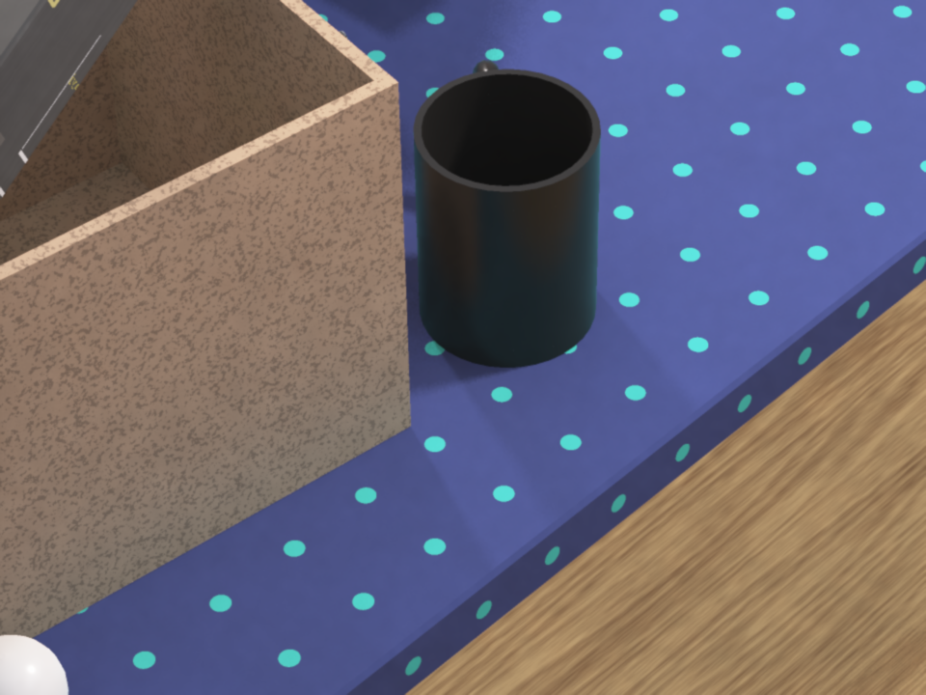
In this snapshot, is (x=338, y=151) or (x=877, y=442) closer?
(x=338, y=151)

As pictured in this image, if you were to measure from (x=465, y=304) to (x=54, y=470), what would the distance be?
0.194 metres

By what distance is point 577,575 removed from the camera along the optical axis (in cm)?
205.0

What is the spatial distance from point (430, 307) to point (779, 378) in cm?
14.2

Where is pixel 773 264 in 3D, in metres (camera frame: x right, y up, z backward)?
(0.125, 0.034, -1.184)

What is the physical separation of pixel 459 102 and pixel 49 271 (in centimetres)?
23.6

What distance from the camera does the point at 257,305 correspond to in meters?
1.023

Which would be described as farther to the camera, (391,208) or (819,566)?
(819,566)

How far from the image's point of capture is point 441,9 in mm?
1303

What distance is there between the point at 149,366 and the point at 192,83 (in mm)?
165

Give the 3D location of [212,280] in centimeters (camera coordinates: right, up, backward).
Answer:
(-8.5, 2.3, -100.1)

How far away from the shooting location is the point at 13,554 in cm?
101.7

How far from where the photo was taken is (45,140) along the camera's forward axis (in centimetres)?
119.3

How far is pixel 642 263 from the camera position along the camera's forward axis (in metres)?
1.185

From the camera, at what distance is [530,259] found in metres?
1.105

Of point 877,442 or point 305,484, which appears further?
point 877,442

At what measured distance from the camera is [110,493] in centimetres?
103.2
